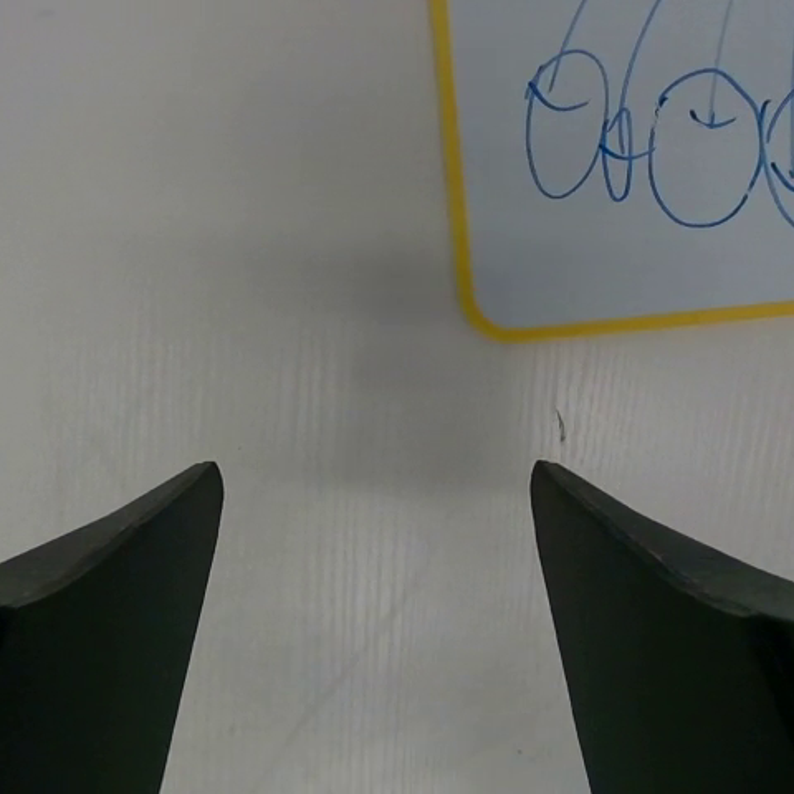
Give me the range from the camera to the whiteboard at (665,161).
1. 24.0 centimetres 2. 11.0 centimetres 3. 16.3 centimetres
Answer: 1
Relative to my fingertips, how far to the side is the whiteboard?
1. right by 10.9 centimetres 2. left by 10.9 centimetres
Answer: 1
